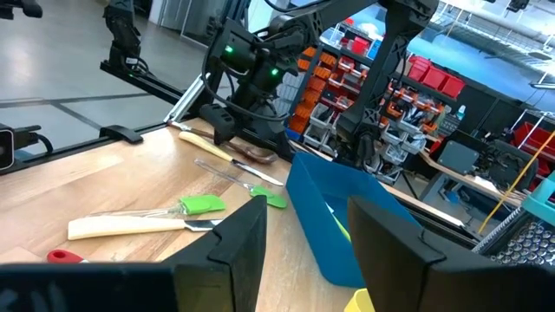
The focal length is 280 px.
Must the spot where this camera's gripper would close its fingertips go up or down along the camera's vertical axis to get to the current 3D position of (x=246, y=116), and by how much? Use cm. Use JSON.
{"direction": "up", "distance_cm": 9.4}

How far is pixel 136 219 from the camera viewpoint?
0.304 m

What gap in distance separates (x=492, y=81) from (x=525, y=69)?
0.375 meters

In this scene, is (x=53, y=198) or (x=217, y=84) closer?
(x=53, y=198)

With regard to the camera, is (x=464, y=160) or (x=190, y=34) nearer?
(x=464, y=160)

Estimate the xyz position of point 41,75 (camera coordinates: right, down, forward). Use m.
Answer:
(-2.104, -0.731, 2.459)

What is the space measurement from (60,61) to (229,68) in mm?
3422

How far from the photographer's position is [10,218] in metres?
0.255

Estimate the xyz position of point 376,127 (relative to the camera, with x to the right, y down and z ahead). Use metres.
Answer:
(0.208, -0.065, 0.595)

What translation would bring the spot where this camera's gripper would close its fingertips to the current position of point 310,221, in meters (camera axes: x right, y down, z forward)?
(0.036, 0.075, 0.306)

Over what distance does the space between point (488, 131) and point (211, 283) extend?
4.529 meters

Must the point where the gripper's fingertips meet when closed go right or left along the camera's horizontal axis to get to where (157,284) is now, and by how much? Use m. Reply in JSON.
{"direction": "left", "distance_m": 0.026}

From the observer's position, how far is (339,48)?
2.165 m

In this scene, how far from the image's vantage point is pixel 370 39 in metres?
2.037

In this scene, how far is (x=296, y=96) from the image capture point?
255.7 centimetres

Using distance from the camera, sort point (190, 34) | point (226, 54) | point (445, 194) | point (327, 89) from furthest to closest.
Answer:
point (190, 34) → point (445, 194) → point (327, 89) → point (226, 54)

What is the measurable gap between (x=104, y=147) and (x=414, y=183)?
3.570 meters

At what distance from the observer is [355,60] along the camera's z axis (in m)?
2.127

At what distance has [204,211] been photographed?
0.373 m

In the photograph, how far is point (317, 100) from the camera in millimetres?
2514

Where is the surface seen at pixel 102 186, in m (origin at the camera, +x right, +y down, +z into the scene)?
(-0.215, 0.035, 0.340)

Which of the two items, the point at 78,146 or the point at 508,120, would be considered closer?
the point at 78,146

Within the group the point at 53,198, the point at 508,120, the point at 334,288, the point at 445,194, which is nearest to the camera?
the point at 53,198

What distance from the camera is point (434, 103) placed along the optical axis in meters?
2.005

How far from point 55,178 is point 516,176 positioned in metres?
3.014

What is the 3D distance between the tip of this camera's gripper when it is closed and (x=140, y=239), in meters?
0.250

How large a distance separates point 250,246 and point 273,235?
33.0 cm
